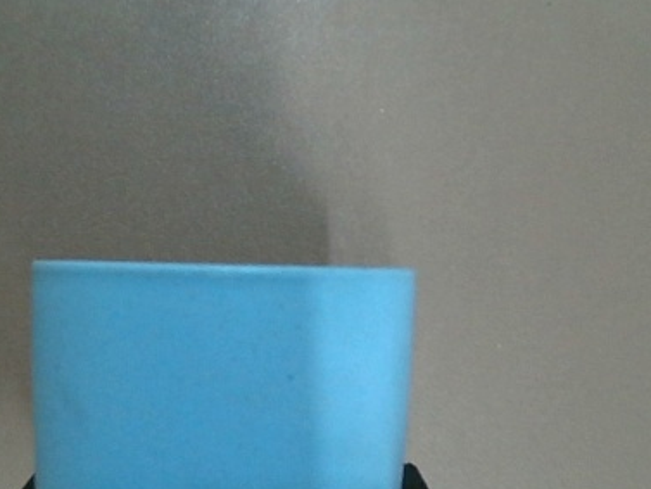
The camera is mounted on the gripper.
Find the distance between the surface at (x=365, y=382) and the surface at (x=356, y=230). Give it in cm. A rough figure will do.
Approximately 8 centimeters

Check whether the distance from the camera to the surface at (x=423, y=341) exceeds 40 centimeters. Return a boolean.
False

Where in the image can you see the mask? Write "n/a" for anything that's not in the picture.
n/a

